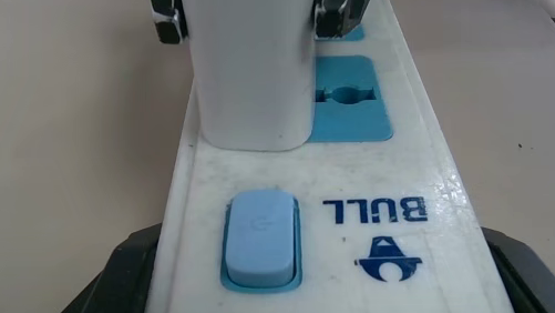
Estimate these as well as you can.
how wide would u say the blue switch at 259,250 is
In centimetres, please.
1.1 cm.
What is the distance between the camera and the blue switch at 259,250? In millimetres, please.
70 mm.
